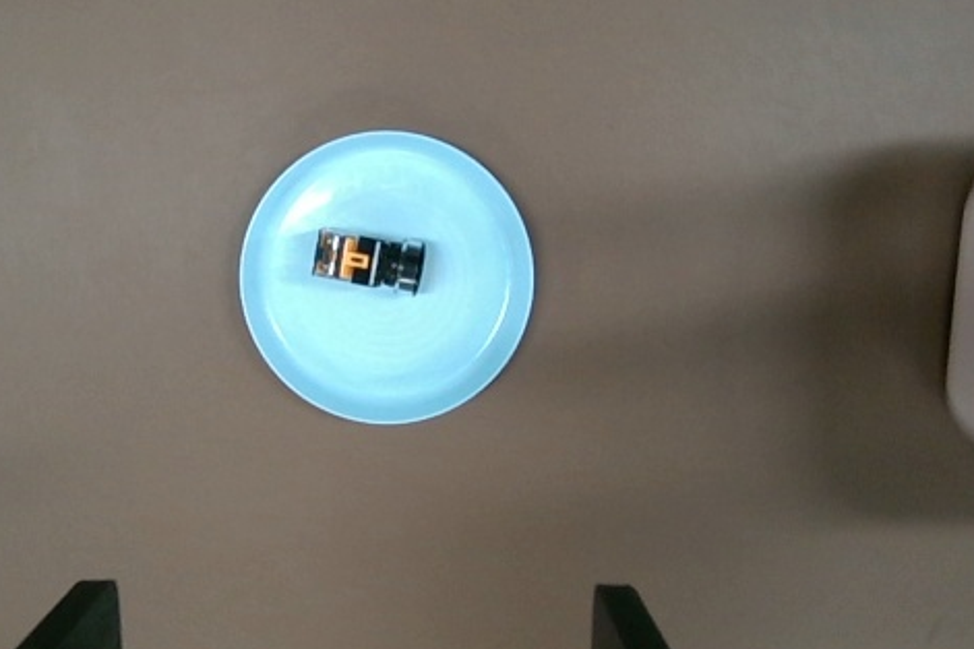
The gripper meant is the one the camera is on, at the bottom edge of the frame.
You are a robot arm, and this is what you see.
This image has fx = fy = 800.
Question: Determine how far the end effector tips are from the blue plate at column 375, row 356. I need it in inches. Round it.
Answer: 14 in

